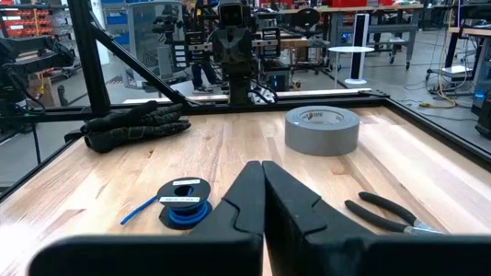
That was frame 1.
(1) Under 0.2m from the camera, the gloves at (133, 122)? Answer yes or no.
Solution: No
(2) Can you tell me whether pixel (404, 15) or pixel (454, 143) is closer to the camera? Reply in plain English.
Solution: It looks like pixel (454, 143) is nearer.
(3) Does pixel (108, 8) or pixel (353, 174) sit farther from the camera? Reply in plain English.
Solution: Pixel (108, 8).
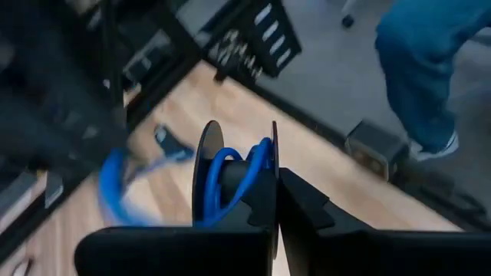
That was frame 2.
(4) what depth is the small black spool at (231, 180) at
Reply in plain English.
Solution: About 0.1m.
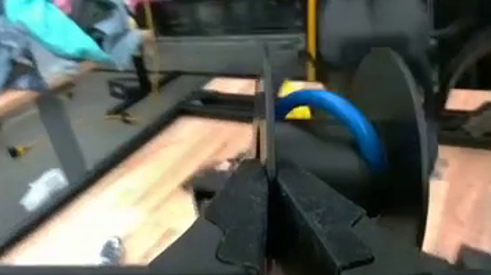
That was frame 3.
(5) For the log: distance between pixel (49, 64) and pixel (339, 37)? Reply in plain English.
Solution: roughly 1.3m
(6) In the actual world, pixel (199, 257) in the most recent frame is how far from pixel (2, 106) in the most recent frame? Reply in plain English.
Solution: Straight line: 1.4m.
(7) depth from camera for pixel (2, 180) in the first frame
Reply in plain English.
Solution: Roughly 2.0m from the viewpoint.
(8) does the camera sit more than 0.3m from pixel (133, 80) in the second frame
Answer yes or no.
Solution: Yes
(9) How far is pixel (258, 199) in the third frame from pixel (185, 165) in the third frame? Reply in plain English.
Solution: 0.7m or so.
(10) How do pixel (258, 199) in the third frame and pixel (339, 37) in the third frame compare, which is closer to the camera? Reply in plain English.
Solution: Pretty sure it's pixel (258, 199) in the third frame.
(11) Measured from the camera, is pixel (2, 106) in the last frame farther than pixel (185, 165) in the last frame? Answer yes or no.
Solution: Yes
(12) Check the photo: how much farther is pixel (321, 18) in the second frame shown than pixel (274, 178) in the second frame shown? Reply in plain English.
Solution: 1.6m, approximately.
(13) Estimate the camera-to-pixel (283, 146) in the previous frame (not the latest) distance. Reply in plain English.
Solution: Depth: 0.3m.
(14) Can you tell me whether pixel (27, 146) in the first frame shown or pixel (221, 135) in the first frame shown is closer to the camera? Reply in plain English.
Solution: Closer: pixel (221, 135) in the first frame shown
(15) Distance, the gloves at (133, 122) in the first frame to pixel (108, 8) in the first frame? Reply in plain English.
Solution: It comes to 5.4m.
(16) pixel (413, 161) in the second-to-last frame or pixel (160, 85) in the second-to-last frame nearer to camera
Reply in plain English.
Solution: Pixel (413, 161) in the second-to-last frame is closer to the camera.
